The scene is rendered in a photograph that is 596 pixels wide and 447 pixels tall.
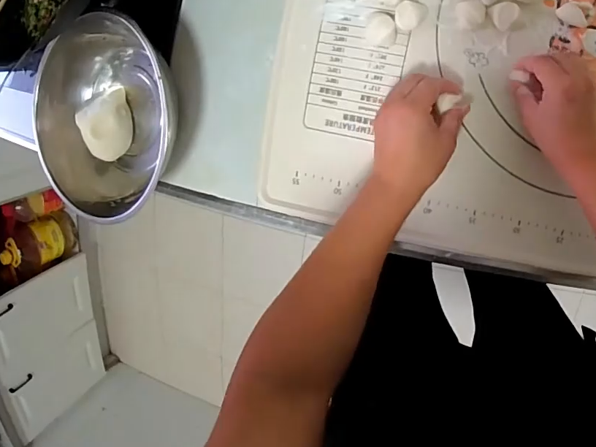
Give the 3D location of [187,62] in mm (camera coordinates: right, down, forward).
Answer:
(-152, -197, 542)

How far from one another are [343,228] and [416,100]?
0.436 ft

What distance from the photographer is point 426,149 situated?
38.7 centimetres

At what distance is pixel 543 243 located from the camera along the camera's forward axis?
0.450m

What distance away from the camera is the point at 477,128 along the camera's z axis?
43.7 cm

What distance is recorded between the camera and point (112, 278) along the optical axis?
1845 millimetres

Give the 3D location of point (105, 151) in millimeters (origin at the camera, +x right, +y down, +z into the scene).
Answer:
(-270, -86, 570)

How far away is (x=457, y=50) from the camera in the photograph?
1.384ft

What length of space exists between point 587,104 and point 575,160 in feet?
0.174

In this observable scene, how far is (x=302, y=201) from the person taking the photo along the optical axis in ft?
1.756

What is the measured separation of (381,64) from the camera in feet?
1.495

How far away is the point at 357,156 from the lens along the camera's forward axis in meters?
0.496

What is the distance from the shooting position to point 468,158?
0.451 m

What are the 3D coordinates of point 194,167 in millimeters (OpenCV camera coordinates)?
(-139, -68, 578)
